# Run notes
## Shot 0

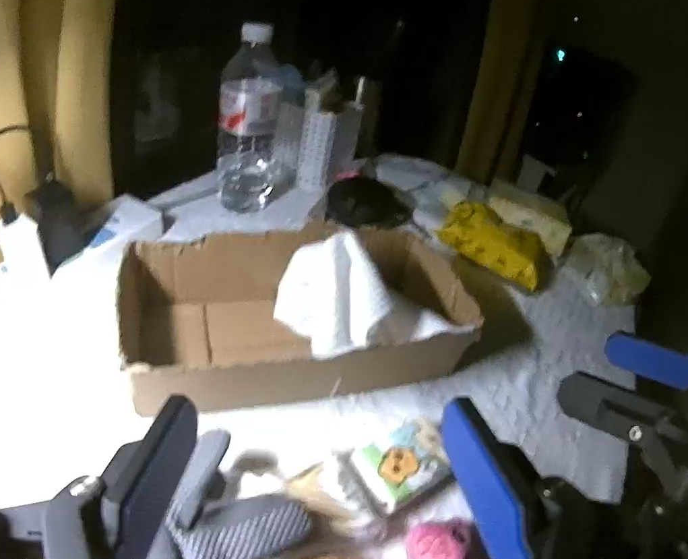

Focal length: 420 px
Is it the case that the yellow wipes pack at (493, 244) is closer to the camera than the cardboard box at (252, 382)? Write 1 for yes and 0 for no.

0

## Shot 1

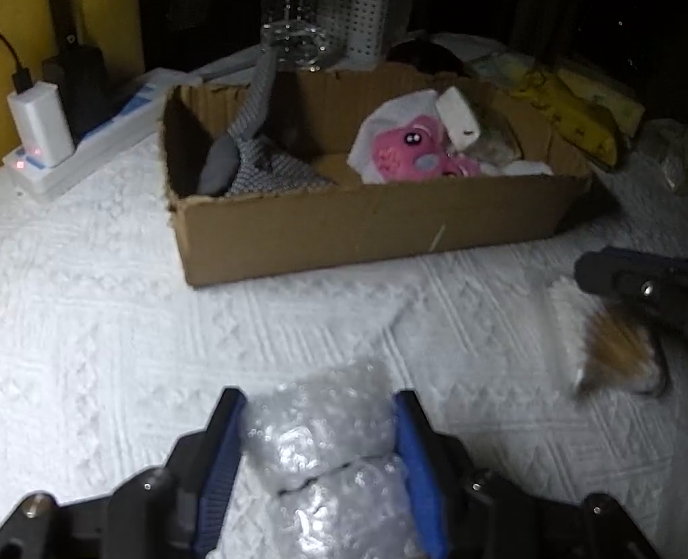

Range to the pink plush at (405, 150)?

25.6 centimetres.

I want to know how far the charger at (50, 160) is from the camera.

23.4 centimetres.

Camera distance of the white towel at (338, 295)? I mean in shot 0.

26.4 centimetres.

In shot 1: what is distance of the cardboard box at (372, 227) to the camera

21.3 centimetres.

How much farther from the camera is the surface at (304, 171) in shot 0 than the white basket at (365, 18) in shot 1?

12.6 centimetres.

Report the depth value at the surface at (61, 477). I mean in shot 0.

19.9 centimetres.

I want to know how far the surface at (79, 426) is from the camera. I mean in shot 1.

15.4 centimetres.

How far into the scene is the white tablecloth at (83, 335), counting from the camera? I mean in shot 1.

18.6 centimetres.

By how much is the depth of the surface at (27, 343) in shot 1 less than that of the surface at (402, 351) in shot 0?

10.6 centimetres.

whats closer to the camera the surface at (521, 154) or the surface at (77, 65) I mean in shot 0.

The surface at (77, 65).

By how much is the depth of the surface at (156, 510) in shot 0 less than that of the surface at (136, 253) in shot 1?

15.0 centimetres.

